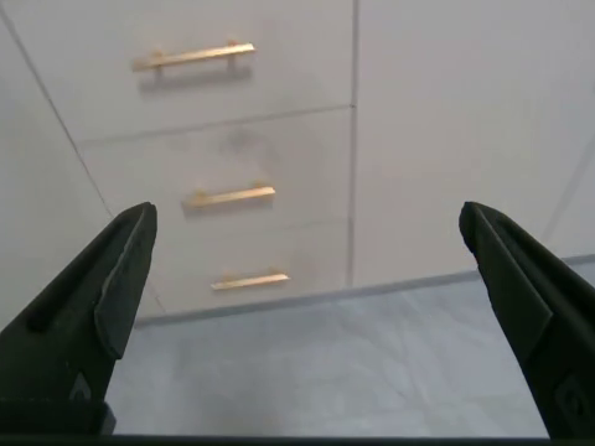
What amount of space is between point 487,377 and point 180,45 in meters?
0.849

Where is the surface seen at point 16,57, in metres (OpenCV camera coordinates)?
(-0.348, -0.205, 0.478)

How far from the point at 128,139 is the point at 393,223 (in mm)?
515

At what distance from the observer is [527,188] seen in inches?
31.93

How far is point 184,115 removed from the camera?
57.5cm

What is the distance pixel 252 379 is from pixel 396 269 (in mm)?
407

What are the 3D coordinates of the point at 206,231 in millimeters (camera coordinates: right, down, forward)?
(-172, 15, 748)

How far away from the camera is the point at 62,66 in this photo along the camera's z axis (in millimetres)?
496

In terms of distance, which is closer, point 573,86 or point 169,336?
point 573,86

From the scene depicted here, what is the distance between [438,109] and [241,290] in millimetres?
548

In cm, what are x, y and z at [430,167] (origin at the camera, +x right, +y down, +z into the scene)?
(23.6, -9.8, 72.4)

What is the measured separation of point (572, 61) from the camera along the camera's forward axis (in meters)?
0.611

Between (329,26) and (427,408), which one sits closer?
(329,26)

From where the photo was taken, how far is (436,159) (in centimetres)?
71.2

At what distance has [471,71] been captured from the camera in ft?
1.963

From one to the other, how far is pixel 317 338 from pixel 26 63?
29.61 inches

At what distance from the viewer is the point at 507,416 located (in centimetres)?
80.1

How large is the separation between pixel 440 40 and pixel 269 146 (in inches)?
11.23

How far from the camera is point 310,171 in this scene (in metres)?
0.685

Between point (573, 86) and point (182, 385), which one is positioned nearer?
point (573, 86)

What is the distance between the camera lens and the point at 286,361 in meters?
0.903
